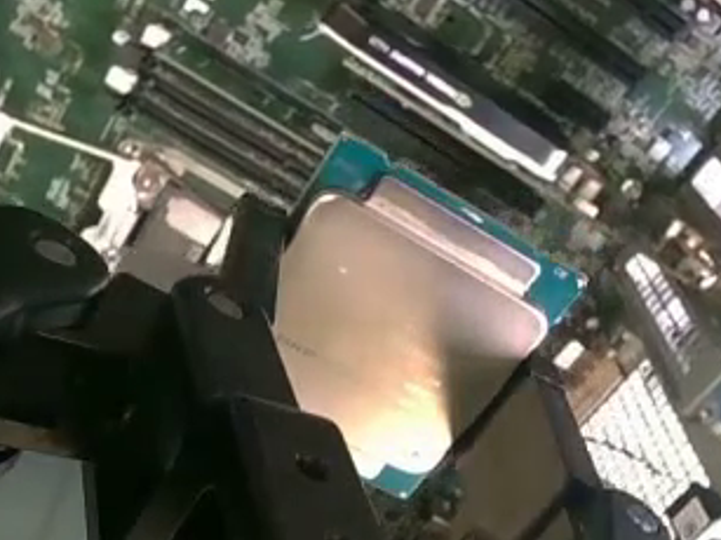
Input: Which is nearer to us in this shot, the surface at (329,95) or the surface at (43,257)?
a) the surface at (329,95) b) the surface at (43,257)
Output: b
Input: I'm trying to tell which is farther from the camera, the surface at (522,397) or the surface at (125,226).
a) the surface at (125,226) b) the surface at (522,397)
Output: a
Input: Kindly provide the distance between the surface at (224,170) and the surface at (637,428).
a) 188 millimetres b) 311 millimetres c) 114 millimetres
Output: a
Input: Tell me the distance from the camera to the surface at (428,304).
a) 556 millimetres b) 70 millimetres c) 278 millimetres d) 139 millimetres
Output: d
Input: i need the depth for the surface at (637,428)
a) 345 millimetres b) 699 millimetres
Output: a
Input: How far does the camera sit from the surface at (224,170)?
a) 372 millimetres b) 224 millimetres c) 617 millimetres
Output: a
